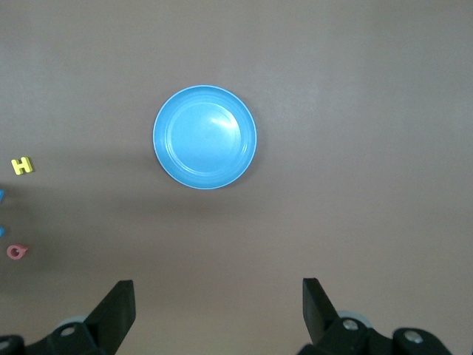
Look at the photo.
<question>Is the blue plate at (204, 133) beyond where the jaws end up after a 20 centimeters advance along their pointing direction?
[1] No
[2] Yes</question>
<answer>2</answer>
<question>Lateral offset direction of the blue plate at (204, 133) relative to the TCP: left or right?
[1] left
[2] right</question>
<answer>1</answer>
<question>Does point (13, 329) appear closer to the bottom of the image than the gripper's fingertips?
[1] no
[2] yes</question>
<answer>2</answer>
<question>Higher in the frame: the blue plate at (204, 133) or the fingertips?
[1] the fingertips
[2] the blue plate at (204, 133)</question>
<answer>2</answer>
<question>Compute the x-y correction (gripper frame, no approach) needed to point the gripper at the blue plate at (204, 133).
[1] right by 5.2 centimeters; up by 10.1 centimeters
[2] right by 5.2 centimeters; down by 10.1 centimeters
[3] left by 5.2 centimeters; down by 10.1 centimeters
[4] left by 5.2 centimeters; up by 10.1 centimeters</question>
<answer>4</answer>
